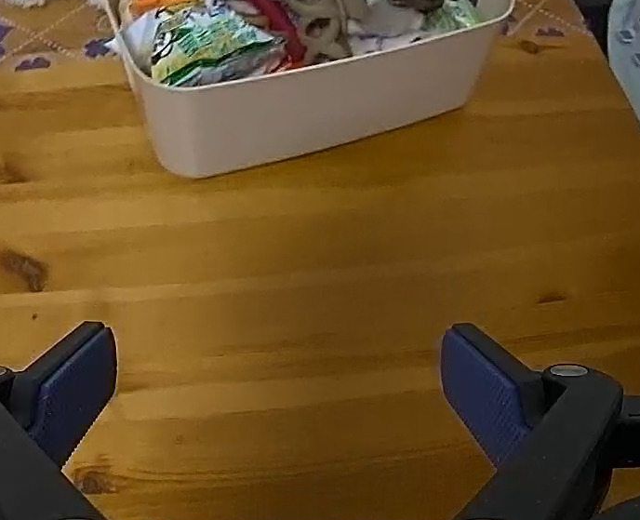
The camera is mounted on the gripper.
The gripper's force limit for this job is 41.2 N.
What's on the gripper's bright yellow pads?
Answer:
The gripper's pads are dark blue, not yellow, and nothing is on them.
Give me the depth of the beige bin seen at (x=339, y=111). I need it in m. No need to be exact.
Answer:
Depth: 0.50 m.
Is the wooden desk seen at (x=283, y=269) in excess of 0.2 m from the lens? Reply YES or NO.
Answer:
YES
Can you see whether the surface at (x=86, y=343) or the surface at (x=286, y=183) is farther from the camera?
Answer:
The surface at (x=286, y=183).
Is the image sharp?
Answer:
No, it looks somewhat soft, with fine detail smeared.
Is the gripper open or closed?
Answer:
Wide open
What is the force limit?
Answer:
The force limit is 41.2 N.
